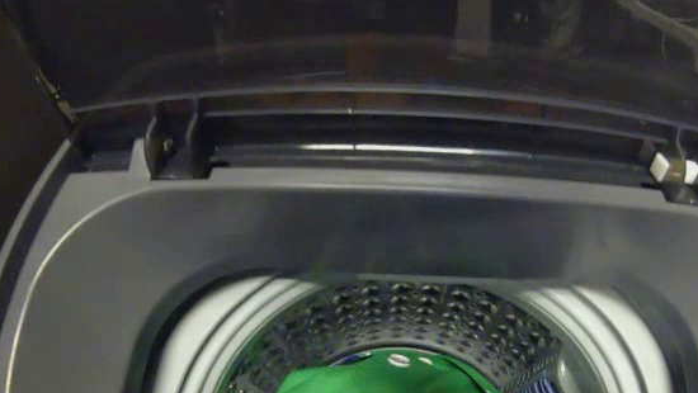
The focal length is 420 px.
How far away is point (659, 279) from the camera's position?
0.533 ft

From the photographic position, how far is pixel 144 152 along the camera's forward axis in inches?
6.53

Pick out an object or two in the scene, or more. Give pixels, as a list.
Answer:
- washing machine (392,308)

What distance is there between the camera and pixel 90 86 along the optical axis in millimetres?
167

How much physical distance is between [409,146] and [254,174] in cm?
6.5

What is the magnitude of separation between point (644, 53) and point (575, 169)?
68 mm

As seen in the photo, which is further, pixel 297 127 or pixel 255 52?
pixel 297 127

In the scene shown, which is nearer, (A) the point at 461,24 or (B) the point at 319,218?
(A) the point at 461,24

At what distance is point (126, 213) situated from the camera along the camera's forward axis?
162mm

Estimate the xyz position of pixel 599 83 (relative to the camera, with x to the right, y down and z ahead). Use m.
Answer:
(0.098, -0.056, 0.139)

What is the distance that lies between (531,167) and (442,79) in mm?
58

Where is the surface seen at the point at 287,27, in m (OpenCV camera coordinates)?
(-0.024, -0.074, 0.144)

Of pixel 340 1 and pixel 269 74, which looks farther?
pixel 269 74

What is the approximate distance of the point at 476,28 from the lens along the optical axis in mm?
135

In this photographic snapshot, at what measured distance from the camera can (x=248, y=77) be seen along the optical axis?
0.525 feet

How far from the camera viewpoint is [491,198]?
14.8 cm

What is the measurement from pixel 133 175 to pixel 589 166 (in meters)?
0.204

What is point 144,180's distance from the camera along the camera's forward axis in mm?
167
